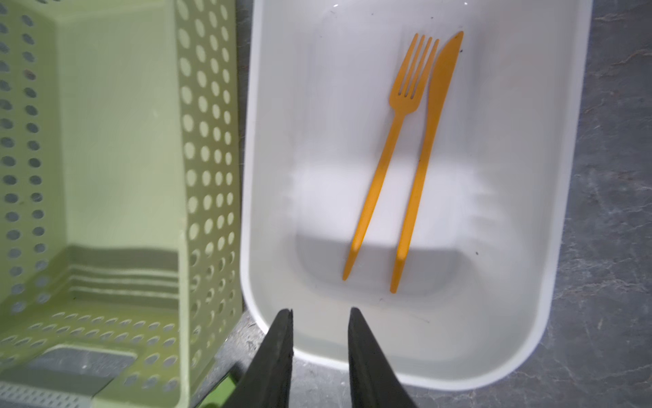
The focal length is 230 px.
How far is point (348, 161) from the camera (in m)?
0.185
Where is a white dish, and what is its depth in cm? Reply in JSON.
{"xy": [423, 367], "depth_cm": 12.9}
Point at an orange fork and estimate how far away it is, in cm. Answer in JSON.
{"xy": [388, 151], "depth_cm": 17.7}
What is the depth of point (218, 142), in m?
0.164
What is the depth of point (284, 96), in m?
0.163
